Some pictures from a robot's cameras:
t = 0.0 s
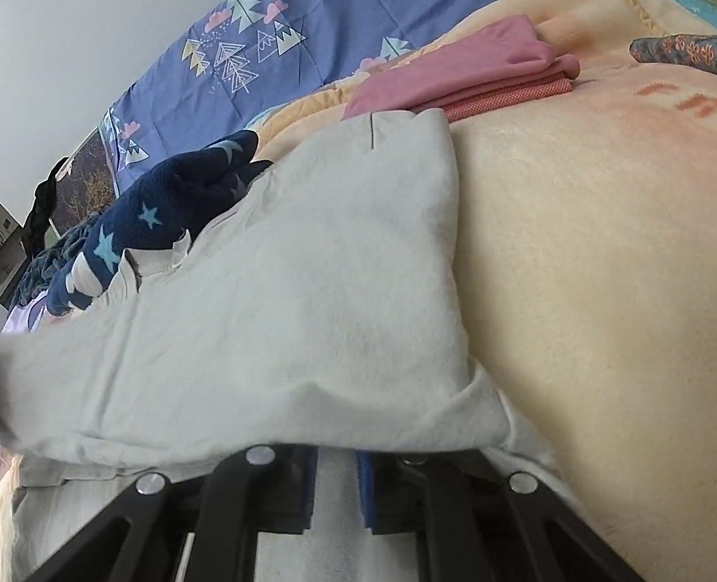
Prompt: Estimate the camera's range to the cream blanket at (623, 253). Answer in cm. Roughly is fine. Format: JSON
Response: {"result_cm": 9}

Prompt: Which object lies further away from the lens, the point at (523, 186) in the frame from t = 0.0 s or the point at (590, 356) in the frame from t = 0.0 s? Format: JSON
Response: {"result": "point at (523, 186) in the frame from t = 0.0 s"}

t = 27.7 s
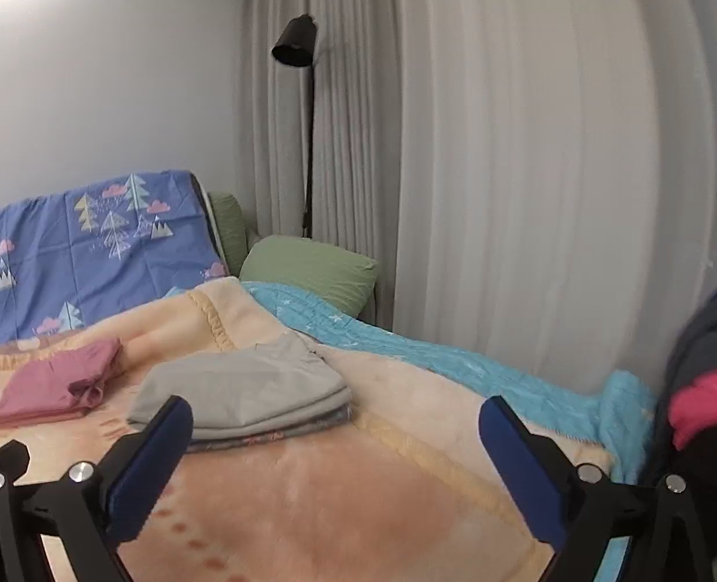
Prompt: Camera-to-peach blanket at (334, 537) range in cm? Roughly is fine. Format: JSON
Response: {"result_cm": 21}

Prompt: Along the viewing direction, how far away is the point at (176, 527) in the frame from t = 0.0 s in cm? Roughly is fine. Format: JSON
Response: {"result_cm": 6}

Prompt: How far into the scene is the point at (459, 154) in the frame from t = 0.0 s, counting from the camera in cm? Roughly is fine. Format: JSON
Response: {"result_cm": 17}

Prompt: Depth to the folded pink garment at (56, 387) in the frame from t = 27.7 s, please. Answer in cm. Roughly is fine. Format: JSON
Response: {"result_cm": 36}

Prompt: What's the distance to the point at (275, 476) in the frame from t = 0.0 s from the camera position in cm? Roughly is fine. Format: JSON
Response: {"result_cm": 7}

